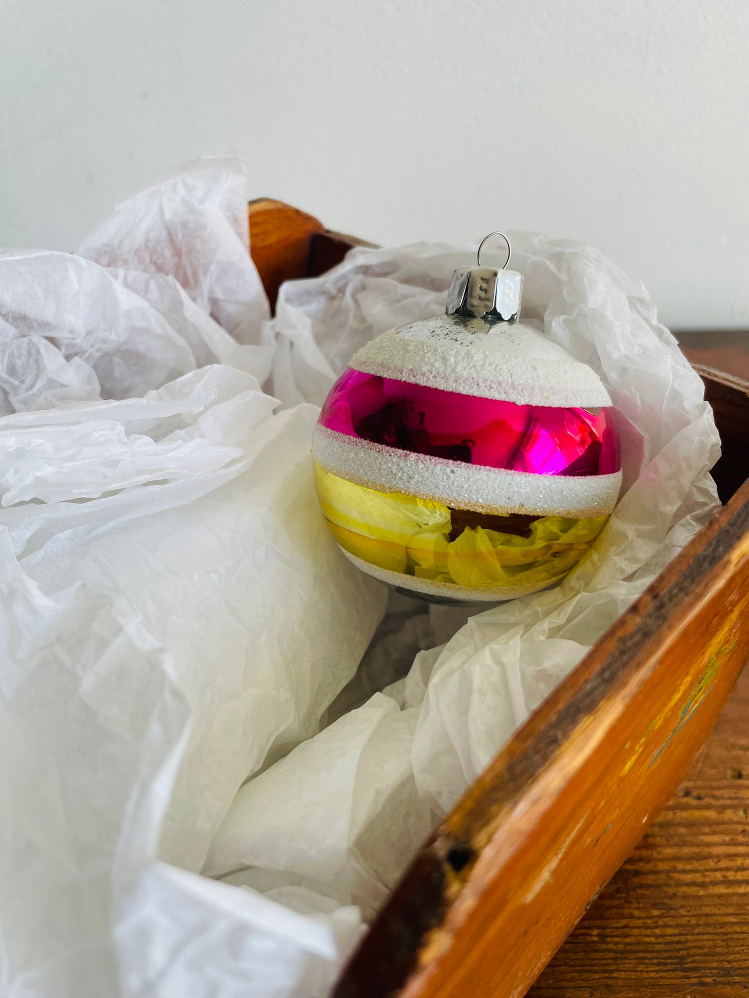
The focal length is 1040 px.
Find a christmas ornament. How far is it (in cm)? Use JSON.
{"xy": [468, 451], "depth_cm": 18.8}
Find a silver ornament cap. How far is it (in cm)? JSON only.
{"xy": [486, 290], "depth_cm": 20.3}
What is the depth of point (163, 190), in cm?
26.8
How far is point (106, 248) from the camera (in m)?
0.26
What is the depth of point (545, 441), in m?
0.19
